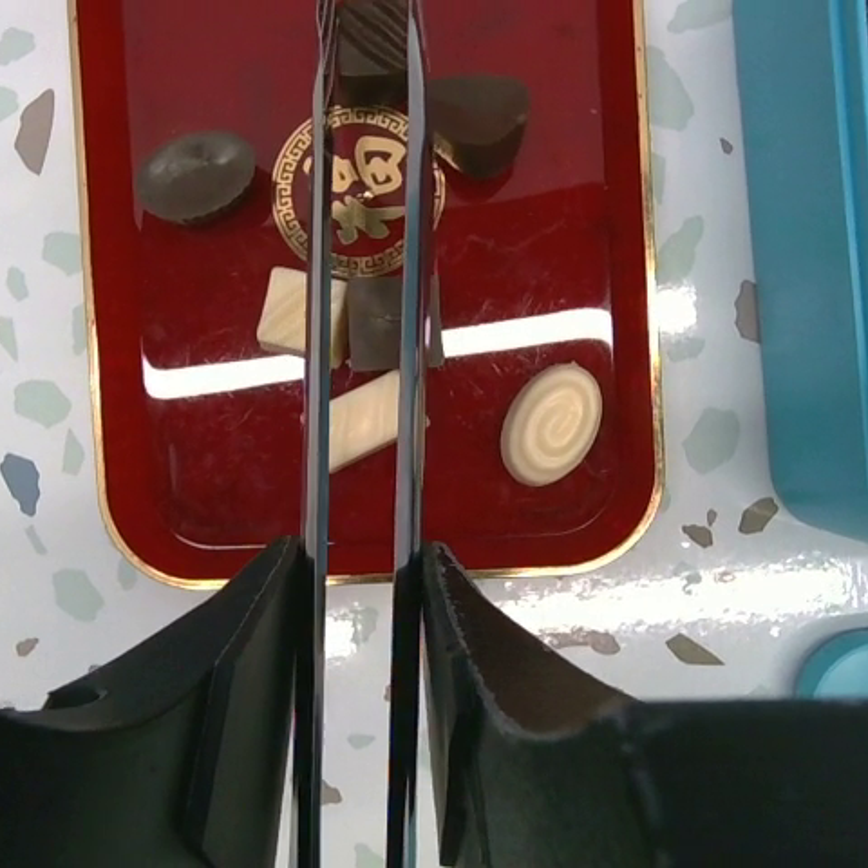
> Jaw opening for the chocolate at (199, 172)?
A) 69 mm
B) 282 mm
C) 139 mm
D) 34 mm
D
> Which of these two is further from the camera: the chocolate at (199, 172), the teal tin at (803, 49)?
A) the teal tin
B) the chocolate
B
> What is the true 3D distance from the teal tin at (803, 49) to the chocolate at (199, 172)?
A) 164 mm
B) 58 mm
C) 98 mm
A
